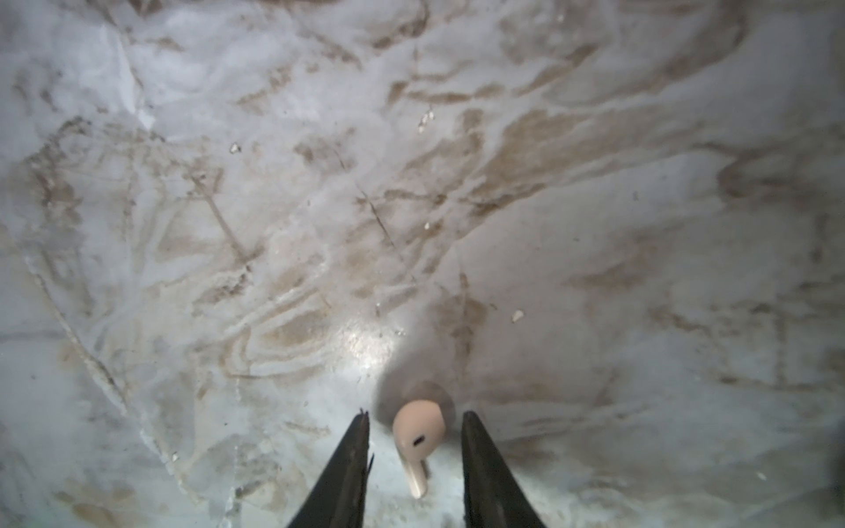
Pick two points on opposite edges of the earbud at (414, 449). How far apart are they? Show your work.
Physical size ≈ 1.4 cm
Edges: (399, 454), (441, 441)
Apparent size = sqrt((441 - 399)^2 + (454 - 441)^2) = 44 px
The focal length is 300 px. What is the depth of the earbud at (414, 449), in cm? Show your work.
Depth = focal length * physical size / apparent size = 300 * 1.4 / 44 = 9.5 cm
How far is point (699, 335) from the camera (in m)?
0.078
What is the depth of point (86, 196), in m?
0.115
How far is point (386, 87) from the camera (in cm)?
8.5
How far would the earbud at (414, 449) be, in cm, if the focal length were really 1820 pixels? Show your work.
Depth = focal length * physical size / apparent size = 1820 * 1.4 / 44 = 57.9 cm
